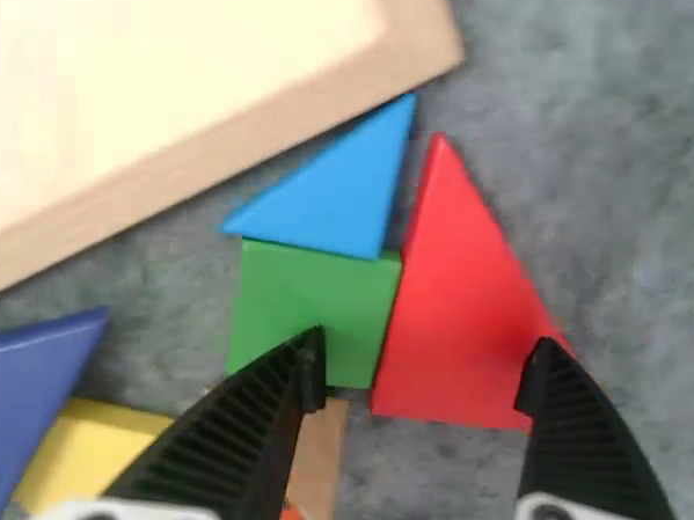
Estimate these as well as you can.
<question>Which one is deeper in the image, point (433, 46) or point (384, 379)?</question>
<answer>Point (384, 379).</answer>
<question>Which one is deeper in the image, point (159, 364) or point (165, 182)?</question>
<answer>Point (159, 364).</answer>
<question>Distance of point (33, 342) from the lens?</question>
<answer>107 mm.</answer>
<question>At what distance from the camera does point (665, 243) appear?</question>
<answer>125 mm.</answer>
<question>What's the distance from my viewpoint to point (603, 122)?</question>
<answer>111 mm.</answer>
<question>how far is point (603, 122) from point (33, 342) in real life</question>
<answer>126 mm.</answer>
